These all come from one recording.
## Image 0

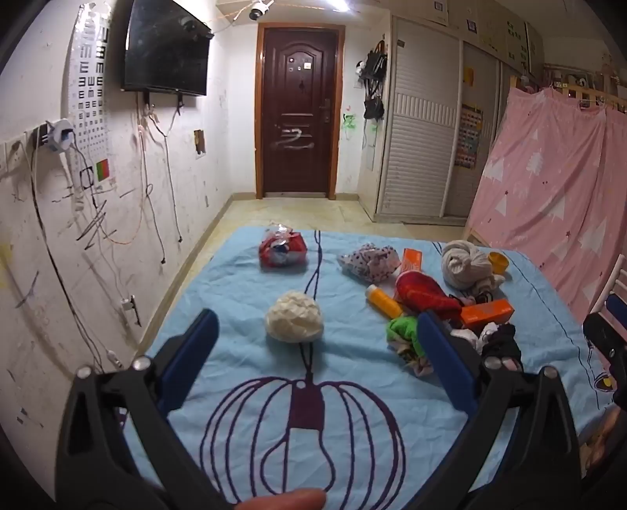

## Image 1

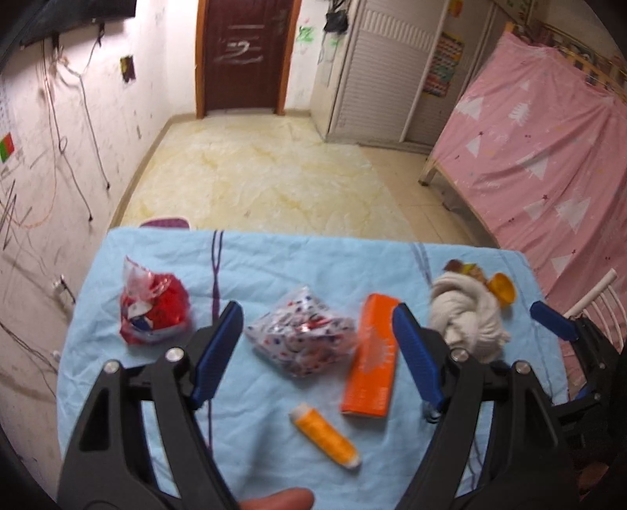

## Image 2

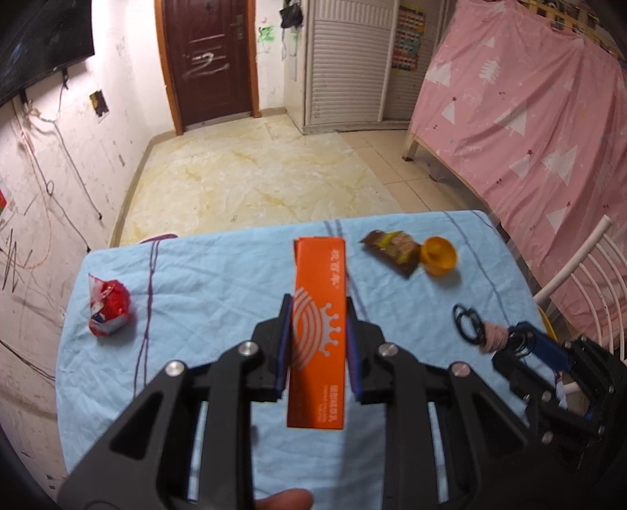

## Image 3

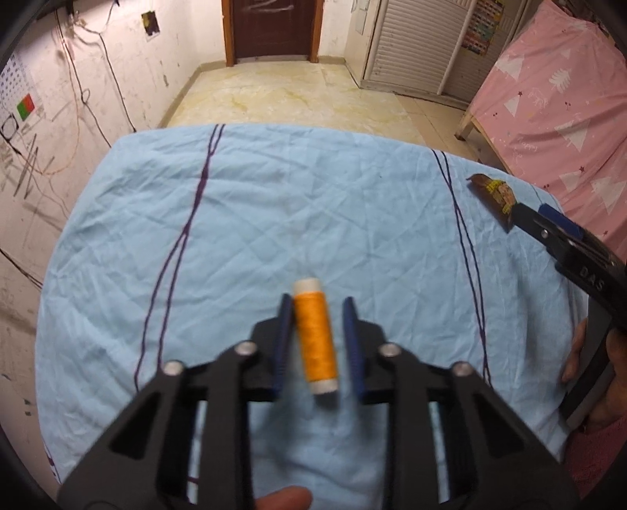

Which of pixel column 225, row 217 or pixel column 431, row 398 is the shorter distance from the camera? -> pixel column 431, row 398
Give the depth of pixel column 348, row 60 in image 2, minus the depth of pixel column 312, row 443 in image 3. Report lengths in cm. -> 140 centimetres
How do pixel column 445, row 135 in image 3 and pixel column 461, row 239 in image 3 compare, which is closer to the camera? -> pixel column 461, row 239 in image 3
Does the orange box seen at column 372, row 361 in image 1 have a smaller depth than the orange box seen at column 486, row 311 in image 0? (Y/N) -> Y
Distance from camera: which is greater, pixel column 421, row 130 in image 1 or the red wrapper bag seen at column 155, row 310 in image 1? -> pixel column 421, row 130 in image 1
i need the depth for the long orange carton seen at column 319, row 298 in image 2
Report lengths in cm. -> ~11 centimetres
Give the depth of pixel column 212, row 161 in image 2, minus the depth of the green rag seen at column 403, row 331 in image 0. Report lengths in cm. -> 148 centimetres
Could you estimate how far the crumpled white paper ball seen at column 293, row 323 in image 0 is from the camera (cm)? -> ~19 centimetres
